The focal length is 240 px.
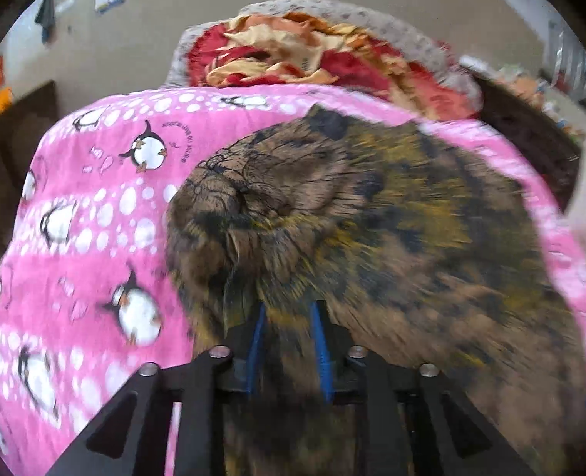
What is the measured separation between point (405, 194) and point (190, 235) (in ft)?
0.567

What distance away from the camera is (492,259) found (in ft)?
0.553

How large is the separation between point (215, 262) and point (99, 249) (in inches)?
3.80

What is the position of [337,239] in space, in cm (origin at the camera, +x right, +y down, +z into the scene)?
(3.0, 0.1, 16.1)

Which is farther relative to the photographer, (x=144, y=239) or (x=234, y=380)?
(x=144, y=239)

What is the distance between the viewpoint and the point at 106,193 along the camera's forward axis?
15.2cm

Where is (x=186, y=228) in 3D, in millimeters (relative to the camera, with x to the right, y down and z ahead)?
(-67, -6, 141)

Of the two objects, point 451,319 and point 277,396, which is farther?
point 451,319

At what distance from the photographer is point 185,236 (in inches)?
5.39

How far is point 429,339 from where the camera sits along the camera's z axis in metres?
0.123

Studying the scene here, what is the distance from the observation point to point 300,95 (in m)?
0.256

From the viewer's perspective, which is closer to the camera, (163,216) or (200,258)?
(200,258)

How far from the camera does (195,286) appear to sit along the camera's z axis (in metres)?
0.127

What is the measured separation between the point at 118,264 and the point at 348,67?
0.695m

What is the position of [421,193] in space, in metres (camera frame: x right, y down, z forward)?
(0.117, -0.041, 0.192)

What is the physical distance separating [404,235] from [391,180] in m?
0.055

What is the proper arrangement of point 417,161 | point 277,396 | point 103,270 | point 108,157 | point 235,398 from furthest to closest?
point 417,161 → point 108,157 → point 103,270 → point 277,396 → point 235,398

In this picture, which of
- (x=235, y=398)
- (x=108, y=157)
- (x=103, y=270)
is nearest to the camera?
(x=235, y=398)

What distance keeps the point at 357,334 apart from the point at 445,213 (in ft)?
0.469

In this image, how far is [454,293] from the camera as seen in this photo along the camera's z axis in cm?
14.6

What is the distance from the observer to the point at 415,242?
0.547 feet

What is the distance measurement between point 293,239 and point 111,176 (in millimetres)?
168

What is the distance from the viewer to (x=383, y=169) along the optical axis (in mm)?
197
